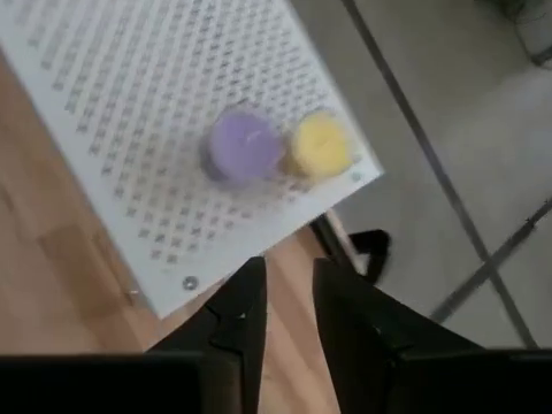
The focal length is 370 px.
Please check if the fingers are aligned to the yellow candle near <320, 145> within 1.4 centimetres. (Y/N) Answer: N
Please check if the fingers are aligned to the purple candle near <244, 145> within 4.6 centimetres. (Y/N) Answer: Y
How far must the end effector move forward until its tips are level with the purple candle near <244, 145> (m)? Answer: 0.157 metres
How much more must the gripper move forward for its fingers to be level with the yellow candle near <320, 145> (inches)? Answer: 7.1 inches
